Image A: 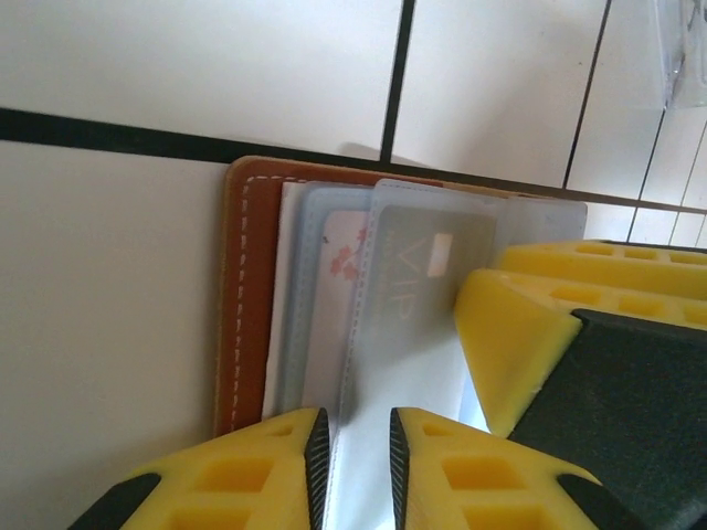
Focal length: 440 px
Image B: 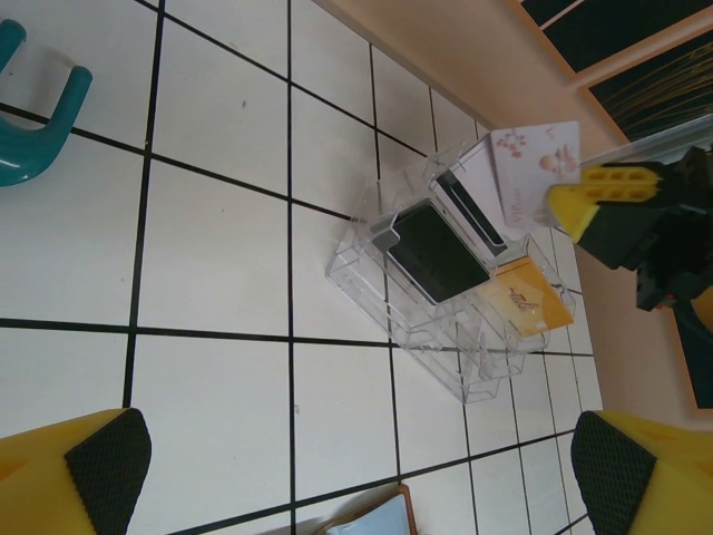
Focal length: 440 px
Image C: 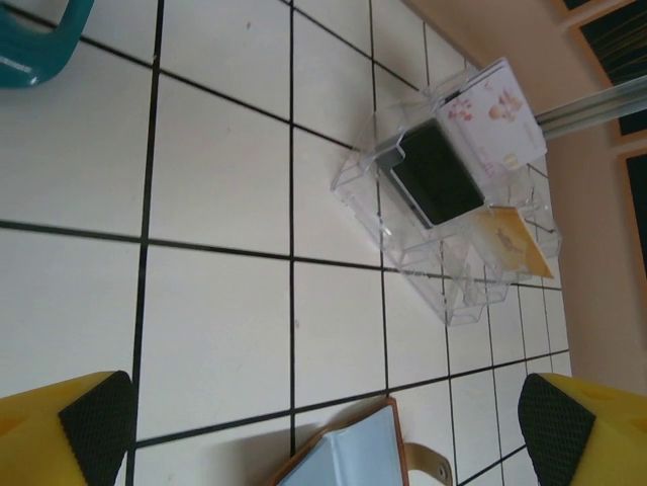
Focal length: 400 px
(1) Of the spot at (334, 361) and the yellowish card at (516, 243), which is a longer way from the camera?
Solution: the yellowish card at (516, 243)
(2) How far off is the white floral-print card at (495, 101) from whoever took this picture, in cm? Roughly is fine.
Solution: 30 centimetres
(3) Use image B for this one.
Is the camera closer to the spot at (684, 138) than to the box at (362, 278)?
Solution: no
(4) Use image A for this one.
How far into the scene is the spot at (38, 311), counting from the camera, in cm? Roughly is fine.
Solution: 6 centimetres
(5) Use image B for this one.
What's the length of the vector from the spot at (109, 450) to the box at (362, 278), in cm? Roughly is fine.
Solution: 28 centimetres
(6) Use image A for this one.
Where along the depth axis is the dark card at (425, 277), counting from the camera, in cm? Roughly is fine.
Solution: 11 centimetres
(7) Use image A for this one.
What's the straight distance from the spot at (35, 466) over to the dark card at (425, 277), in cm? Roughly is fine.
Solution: 8 centimetres
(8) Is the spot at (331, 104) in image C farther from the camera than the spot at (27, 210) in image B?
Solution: yes
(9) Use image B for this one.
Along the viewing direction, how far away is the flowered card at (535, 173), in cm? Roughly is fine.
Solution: 31 centimetres
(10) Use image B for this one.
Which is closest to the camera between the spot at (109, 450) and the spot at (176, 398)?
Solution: the spot at (109, 450)
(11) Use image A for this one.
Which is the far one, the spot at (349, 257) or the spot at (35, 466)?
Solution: the spot at (349, 257)
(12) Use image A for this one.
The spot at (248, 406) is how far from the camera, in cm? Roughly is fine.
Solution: 8 centimetres
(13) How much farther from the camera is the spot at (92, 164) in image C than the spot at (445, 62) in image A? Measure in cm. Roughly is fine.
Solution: 9 centimetres
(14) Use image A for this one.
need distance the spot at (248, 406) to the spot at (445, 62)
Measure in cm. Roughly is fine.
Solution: 9 centimetres
